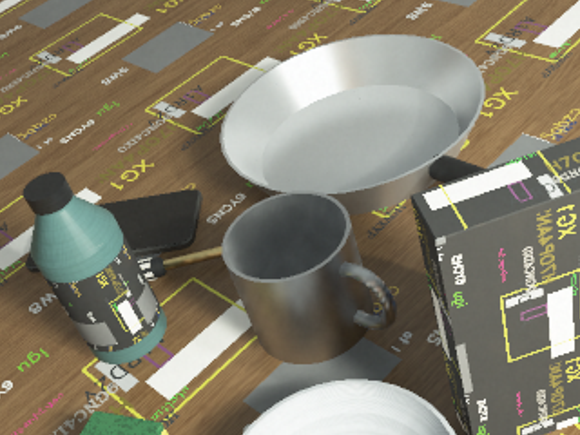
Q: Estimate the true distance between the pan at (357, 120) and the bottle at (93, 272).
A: approximately 12.7 inches
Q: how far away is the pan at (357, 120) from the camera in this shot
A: approximately 32.3 inches
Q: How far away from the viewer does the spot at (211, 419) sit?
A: approximately 23.7 inches
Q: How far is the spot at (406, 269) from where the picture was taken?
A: approximately 26.1 inches
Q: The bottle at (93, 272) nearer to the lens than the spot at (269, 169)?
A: yes
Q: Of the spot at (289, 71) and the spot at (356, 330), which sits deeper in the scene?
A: the spot at (289, 71)
